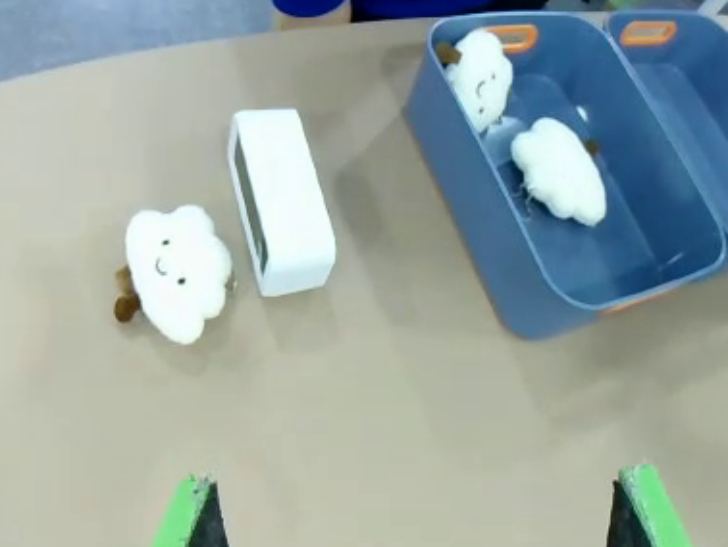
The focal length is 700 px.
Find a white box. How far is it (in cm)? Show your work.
Location: (280, 199)
Edge pixels: (260, 111), (302, 289)
Size in the image = √((302 − 260)² + (289 − 111)²) = 183 px
Real size ≈ 13.6 cm
Depth = focal length × real size / size in the image = 700 × 13.6 / 183 = 52.0 cm
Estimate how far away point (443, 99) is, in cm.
54.6
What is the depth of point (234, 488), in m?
0.458
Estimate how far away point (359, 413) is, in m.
0.508
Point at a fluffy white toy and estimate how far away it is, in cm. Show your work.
Location: (563, 178)
Edge pixels: (531, 129), (591, 225)
Size in the image = √((591 − 531)² + (225 − 129)²) = 113 px
Real size ≈ 10.1 cm
Depth = focal length × real size / size in the image = 700 × 10.1 / 113 = 62.6 cm
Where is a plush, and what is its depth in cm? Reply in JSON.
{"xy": [478, 64], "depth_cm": 57.9}
